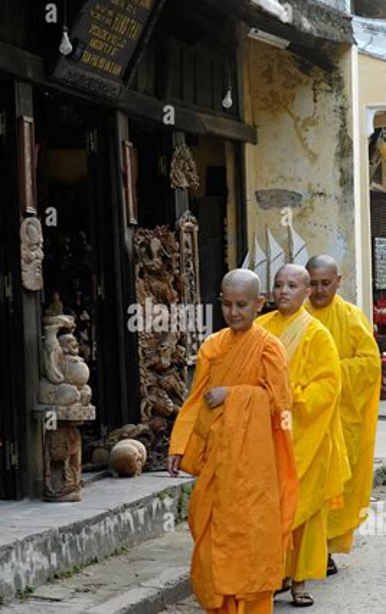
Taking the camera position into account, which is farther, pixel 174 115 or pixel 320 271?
pixel 174 115

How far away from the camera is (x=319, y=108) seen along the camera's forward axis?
1566 cm

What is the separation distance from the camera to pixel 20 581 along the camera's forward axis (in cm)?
752

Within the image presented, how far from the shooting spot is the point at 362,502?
8.70m

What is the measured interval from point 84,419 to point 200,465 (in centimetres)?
206

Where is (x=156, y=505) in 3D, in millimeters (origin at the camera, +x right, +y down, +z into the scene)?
(-242, 1310, 9654)

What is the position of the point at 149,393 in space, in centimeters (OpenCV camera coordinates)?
(-34, 67, 1138)

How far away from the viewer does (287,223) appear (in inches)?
615

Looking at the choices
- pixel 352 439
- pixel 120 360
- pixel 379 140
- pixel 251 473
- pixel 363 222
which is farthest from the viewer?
pixel 379 140

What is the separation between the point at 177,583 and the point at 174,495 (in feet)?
6.78

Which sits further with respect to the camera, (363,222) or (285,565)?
(363,222)

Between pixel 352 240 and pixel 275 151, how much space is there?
1.26 meters

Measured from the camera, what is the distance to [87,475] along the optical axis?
1053 centimetres

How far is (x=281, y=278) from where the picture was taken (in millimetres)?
8057

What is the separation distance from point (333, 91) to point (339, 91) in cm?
6

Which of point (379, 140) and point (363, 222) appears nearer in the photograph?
point (363, 222)

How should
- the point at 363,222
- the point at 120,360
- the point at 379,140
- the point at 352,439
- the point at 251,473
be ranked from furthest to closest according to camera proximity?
the point at 379,140 → the point at 363,222 → the point at 120,360 → the point at 352,439 → the point at 251,473

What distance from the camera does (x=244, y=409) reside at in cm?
702

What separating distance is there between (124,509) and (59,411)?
2.40 feet

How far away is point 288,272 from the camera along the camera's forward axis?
8028 millimetres

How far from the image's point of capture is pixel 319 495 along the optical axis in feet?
25.6

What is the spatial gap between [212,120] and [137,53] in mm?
2761

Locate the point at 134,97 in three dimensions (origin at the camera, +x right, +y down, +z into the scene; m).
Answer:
(-0.45, -1.63, 11.47)
